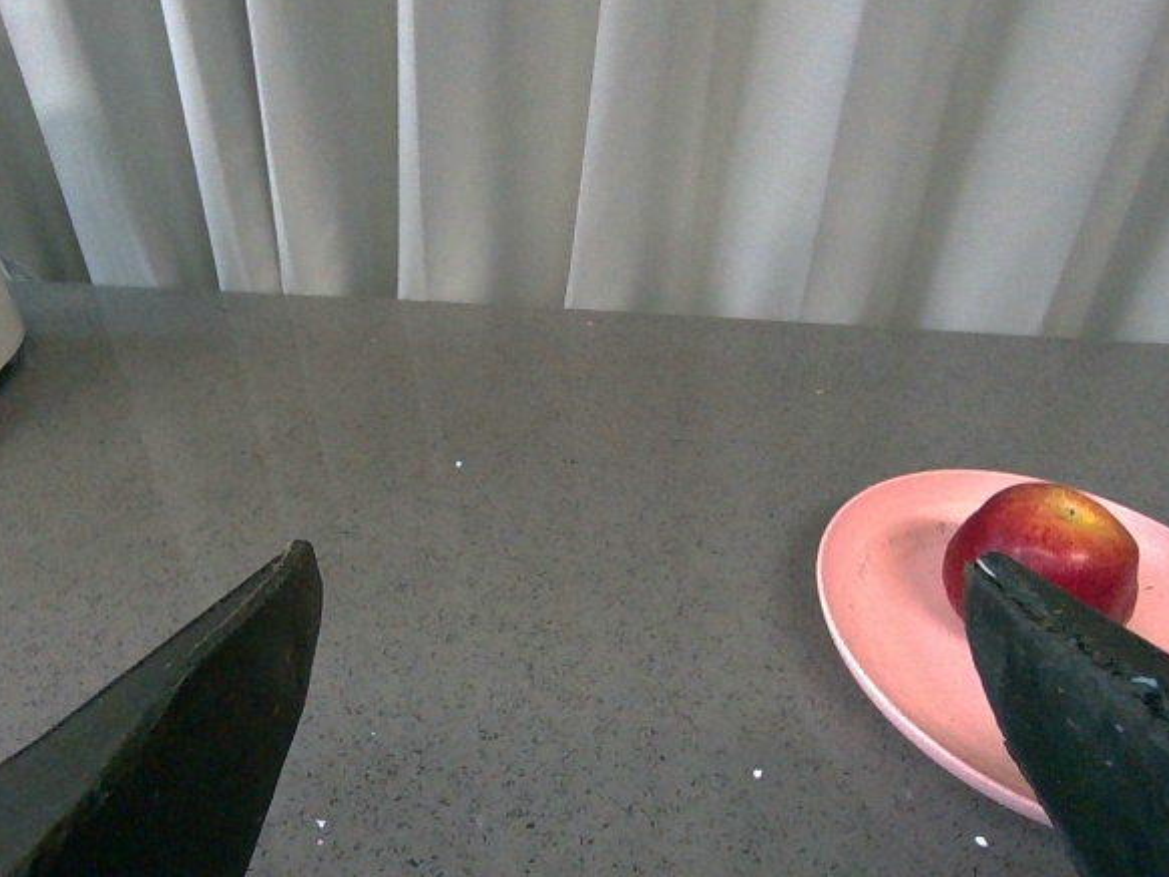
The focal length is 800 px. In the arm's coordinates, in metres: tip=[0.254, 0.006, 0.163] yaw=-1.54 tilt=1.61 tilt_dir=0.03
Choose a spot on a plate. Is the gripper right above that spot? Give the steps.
Plate: at (894, 625)
Where the gripper would land: below the picture
Offset right in the picture: about 0.166 m
Offset up in the picture: about 0.225 m
Picture right, in the arm's axes = (cos(yaw), sin(yaw)) = (cos(-1.54), sin(-1.54)) = (0.031, -1.000)
Picture up, in the arm's axes = (-sin(yaw), cos(yaw)) = (1.000, 0.031)
Move = offset right * picture right + offset up * picture up = 0.166 * (0.031, -1.000) + 0.225 * (1.000, 0.031) = (0.230, -0.159) m
New position = tip + move = (0.254, 0.006) + (0.230, -0.159) = (0.484, -0.153) m
Distance to move = sqrt(0.230^2 + (-0.159)^2) = 0.280 m
Lined up (within 0.02 m)? 0.280 >= 0.02, so no
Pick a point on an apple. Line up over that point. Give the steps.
Apple: at (1041, 524)
Where the gripper would land: below the picture
Offset right in the picture: about 0.213 m
Offset up in the picture: about 0.214 m
Picture right, in the arm's axes = (cos(yaw), sin(yaw)) = (cos(-1.54), sin(-1.54)) = (0.031, -1.000)
Picture up, in the arm's axes = (-sin(yaw), cos(yaw)) = (1.000, 0.031)
Move = offset right * picture right + offset up * picture up = 0.213 * (0.031, -1.000) + 0.214 * (1.000, 0.031) = (0.221, -0.206) m
New position = tip + move = (0.254, 0.006) + (0.221, -0.206) = (0.475, -0.200) m
Distance to move = sqrt(0.221^2 + (-0.206)^2) = 0.302 m
Lined up already (within 0.02 m)? 0.302 >= 0.02, so no
